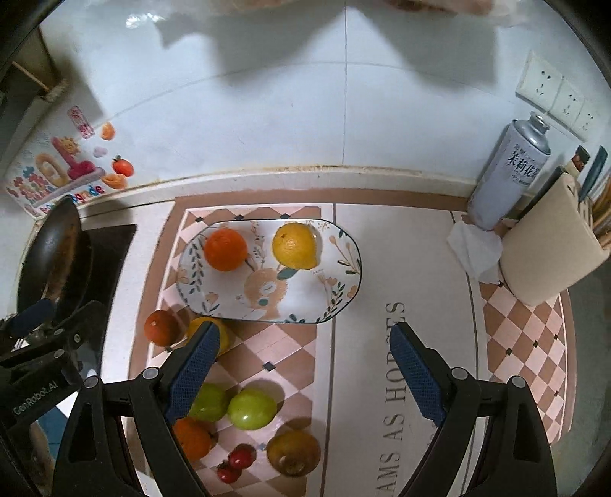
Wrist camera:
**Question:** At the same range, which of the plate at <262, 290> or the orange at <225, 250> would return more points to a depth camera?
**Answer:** The plate.

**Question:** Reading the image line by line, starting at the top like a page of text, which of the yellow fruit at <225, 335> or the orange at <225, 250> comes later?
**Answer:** The yellow fruit.

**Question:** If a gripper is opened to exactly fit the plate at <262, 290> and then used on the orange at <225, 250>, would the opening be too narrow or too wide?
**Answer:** Too wide.

